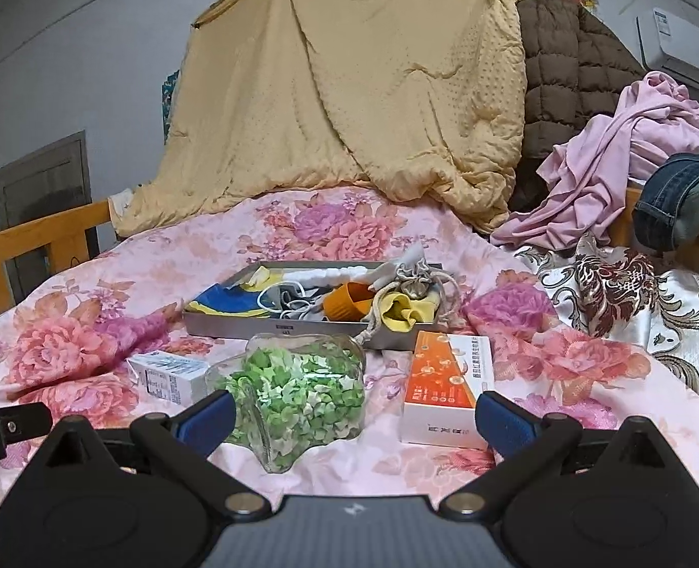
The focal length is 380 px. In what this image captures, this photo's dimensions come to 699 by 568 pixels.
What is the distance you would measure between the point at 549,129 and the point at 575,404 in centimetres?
70.4

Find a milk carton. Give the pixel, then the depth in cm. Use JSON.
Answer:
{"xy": [169, 375], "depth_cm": 34.2}

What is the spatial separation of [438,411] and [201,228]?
71.2 cm

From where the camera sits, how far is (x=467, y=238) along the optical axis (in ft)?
2.423

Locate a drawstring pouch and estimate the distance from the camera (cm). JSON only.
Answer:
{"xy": [415, 288], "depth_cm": 44.4}

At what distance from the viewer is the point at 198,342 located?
48.4 centimetres

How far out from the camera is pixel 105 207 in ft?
2.624

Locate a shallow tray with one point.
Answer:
(270, 329)

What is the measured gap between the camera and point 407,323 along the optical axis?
1.360ft

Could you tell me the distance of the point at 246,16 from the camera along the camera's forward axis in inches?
44.21

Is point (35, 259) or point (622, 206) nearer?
point (622, 206)

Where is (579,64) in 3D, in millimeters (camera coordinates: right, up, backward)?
(551, 544, -674)

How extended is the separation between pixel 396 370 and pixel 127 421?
0.904ft

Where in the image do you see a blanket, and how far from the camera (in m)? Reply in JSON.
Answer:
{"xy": [351, 93], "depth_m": 1.037}

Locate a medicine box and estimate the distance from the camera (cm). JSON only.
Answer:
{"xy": [448, 390], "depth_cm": 29.7}

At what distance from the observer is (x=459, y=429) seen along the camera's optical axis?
27.9 centimetres

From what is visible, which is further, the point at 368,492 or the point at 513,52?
the point at 513,52

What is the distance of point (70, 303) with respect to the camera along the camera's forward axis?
424 mm

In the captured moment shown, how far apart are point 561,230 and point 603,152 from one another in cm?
18.4

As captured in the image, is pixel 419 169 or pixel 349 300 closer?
pixel 349 300

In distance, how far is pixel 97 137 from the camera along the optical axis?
4.478ft

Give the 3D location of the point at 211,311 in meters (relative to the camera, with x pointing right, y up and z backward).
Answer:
(-0.202, -0.039, -0.526)
